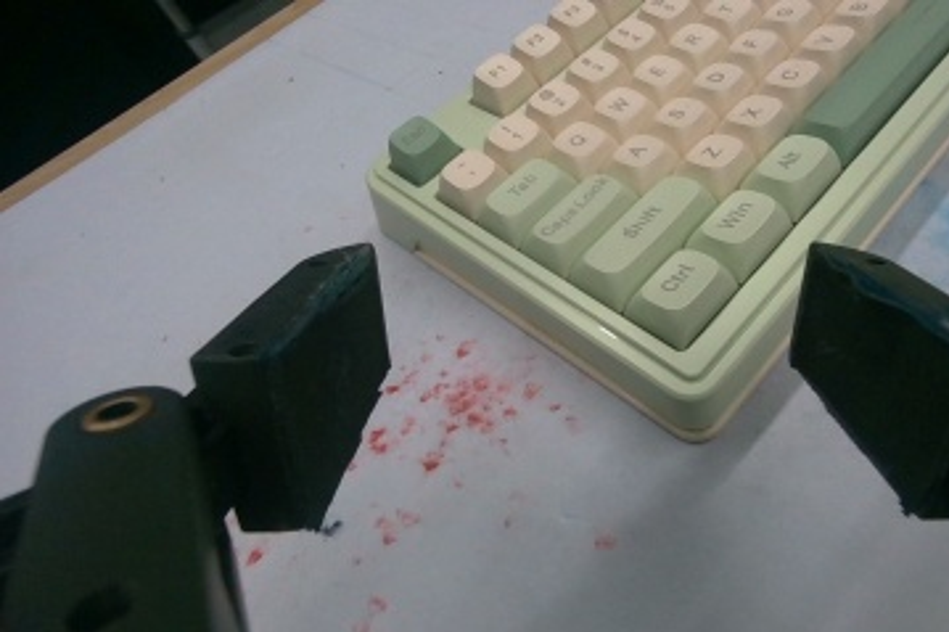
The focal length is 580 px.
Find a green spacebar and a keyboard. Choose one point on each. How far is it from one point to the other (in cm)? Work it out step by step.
Green spacebar: pixel (847, 115), depth ≈ 15.2 cm
Keyboard: pixel (675, 138), depth ≈ 16.4 cm
Offset across the image ≈ 4.4 cm
Depth offset = 16.4 - 15.2 = 1.2 cm
Total distance = sqrt(offset across the image^2 + depth offset^2) = sqrt(4.4^2 + 1.2^2) = 4.6 cm
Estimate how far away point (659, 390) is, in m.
0.131
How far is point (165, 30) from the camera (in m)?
1.355
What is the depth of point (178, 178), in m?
0.293
